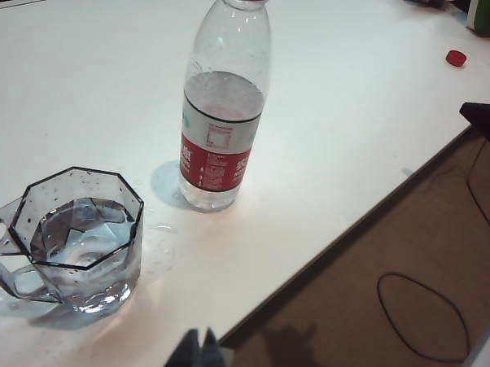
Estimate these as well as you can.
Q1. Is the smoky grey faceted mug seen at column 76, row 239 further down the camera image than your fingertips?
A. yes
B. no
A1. B

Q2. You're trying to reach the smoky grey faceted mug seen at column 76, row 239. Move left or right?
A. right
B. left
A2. B

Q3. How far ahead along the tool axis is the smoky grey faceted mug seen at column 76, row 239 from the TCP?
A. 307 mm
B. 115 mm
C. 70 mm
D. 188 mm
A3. D

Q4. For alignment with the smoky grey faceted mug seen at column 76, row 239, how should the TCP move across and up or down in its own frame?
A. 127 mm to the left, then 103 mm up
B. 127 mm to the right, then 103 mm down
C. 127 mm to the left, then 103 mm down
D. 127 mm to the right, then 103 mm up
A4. C

